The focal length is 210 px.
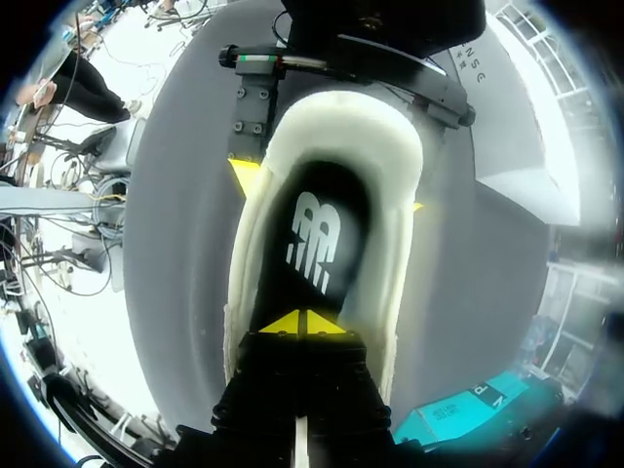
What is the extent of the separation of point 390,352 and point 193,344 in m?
0.19

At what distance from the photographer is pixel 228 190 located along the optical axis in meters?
0.16

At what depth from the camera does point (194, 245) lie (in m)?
0.16

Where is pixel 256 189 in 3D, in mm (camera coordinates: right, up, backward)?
(-19, 18, -77)

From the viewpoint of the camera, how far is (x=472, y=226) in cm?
17.3

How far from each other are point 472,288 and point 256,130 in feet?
0.87

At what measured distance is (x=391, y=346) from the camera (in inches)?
2.98

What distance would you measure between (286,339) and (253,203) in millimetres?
60

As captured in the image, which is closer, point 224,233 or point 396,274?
point 396,274

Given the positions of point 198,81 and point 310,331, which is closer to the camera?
point 310,331

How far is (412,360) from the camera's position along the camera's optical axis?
0.18m

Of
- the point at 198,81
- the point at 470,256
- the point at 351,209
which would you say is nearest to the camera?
the point at 351,209

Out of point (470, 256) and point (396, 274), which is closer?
point (396, 274)

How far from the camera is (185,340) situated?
0.541ft

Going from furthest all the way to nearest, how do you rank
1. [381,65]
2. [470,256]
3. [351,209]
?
1. [470,256]
2. [351,209]
3. [381,65]

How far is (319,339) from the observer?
8.3cm

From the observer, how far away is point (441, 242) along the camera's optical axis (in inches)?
6.73

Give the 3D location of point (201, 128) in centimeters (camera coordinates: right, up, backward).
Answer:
(-9.6, 9.8, -15.3)

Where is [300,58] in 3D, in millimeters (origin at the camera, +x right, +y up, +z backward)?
(-3, 93, -79)

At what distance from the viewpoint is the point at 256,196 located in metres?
0.08

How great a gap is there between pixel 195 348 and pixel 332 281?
16.1 cm

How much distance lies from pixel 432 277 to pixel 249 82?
218 mm

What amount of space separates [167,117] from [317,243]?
7.72 inches
